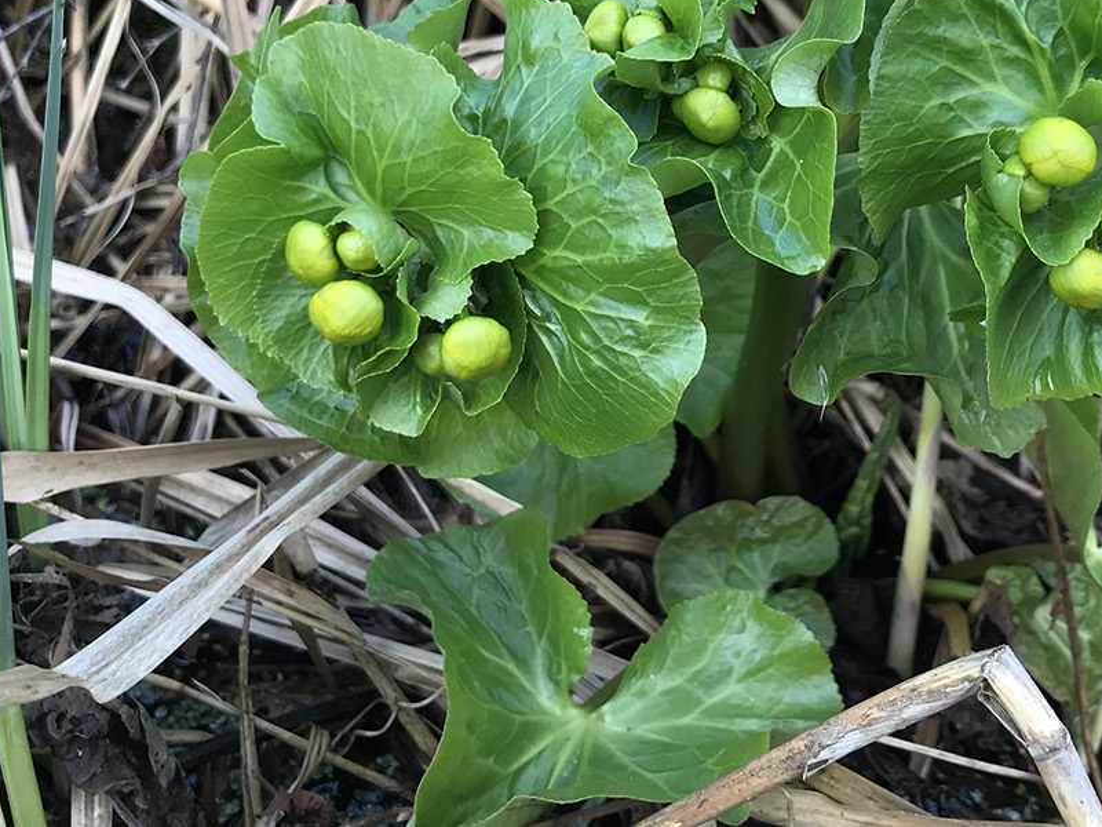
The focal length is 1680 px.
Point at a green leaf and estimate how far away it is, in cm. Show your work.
Pixel: (547, 649)
Edges: (367, 587), (834, 711)
Apparent span = √((834 - 367)² + (711 - 587)²) = 483 px
True span ≈ 9.6 cm
Distance from the camera = focal length · true span / apparent span = 1680 · 9.6 / 483 = 33.4 cm
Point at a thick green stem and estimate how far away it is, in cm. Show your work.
Pixel: (916, 536)
Edges: (901, 671), (931, 385)
Apparent span = √((931 - 901)² + (671 - 385)²) = 288 px
True span ≈ 6.7 cm
Distance from the camera = focal length · true span / apparent span = 1680 · 6.7 / 288 = 39.1 cm
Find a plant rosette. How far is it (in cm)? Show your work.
Pixel: (449, 243)
Edges: (222, 123), (692, 370)
Apparent span = √((692 - 222)² + (370 - 123)²) = 531 px
True span ≈ 9.1 cm
Distance from the camera = focal length · true span / apparent span = 1680 · 9.1 / 531 = 28.8 cm
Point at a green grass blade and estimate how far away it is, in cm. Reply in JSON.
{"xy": [2, 248], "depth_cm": 31.3}
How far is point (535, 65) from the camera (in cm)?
29.0
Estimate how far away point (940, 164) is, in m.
0.301
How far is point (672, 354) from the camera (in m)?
0.287
